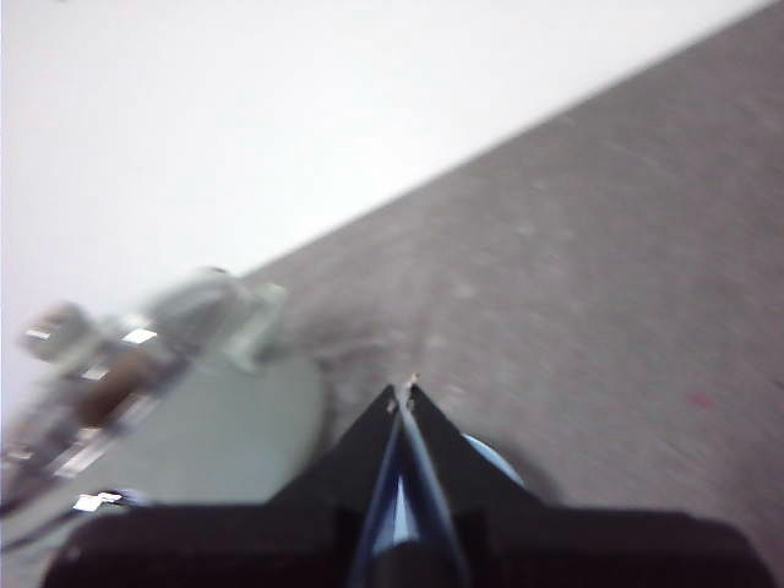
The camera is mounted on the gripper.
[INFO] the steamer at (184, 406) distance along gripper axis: 17.3 centimeters.
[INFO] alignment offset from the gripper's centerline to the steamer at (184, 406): 13.1 centimeters to the left, 11.4 centimeters down.
